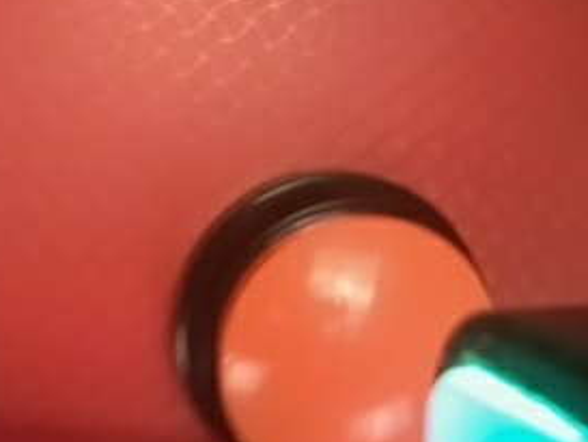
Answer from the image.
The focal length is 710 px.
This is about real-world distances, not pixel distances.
A straight line from the point at (x=31, y=208) to the point at (x=300, y=384) would be 8.6 cm long.
The z-distance from the camera to the point at (x=31, y=208) is 18.9 cm.
The distance between the lens and the point at (x=289, y=3) is 20.1 cm.
The scene depth at the point at (x=431, y=322) is 18.7 cm.
Seen from the camera, the point at (x=24, y=438) lies at a depth of 19.6 cm.
